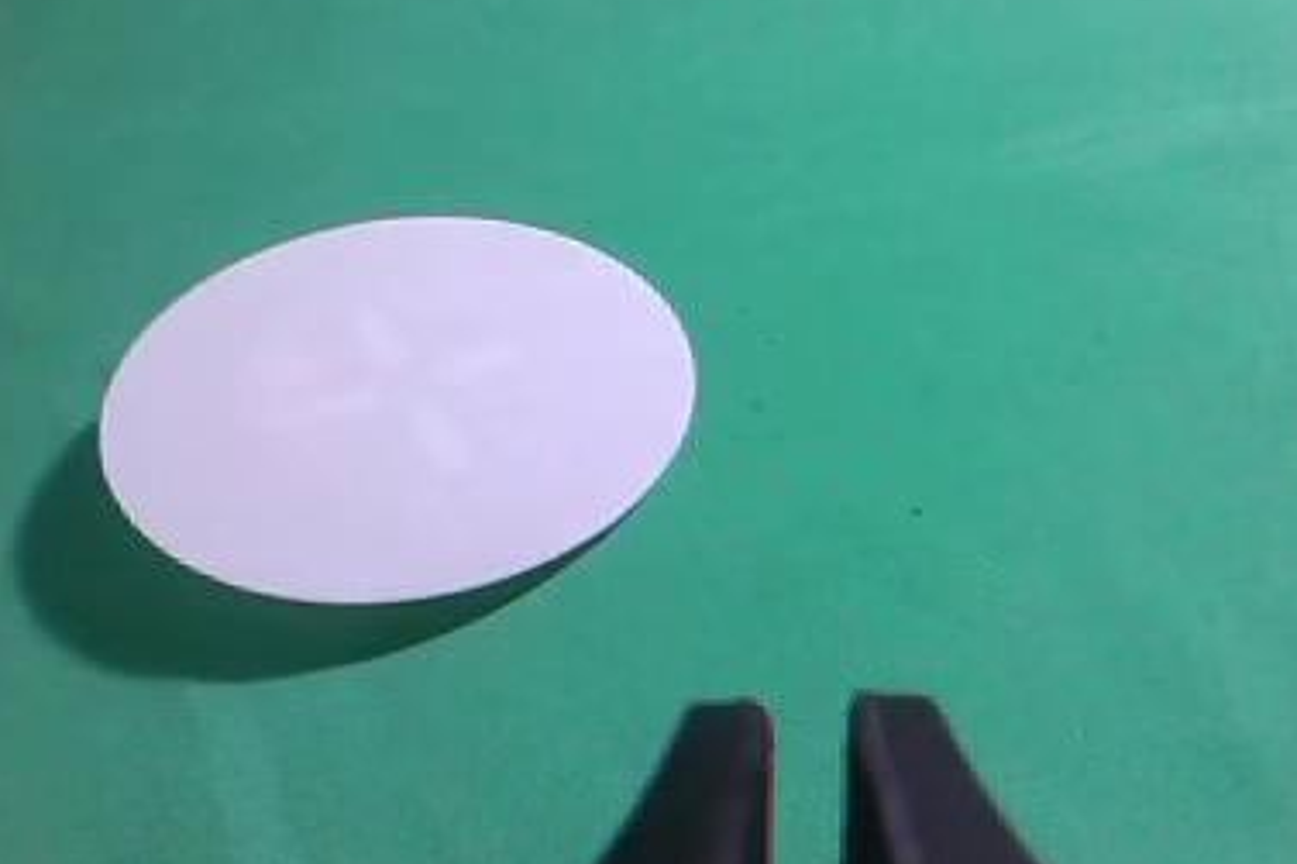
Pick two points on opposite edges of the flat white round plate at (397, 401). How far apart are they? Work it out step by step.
Physical size ≈ 11.7 cm
Edge pixels: (102, 442), (697, 376)
Size in the image = sqrt((697 - 102)^2 + (442 - 376)^2) = 599 px
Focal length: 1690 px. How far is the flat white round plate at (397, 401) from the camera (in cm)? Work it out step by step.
Depth = focal length * physical size / size in the image = 1690 * 11.7 / 599 = 33.0 cm
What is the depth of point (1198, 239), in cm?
36.5
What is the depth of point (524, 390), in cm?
34.4
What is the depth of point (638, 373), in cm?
34.6
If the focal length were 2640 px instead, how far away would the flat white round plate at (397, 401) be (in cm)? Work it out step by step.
Depth = focal length * physical size / size in the image = 2640 * 11.7 / 599 = 51.6 cm
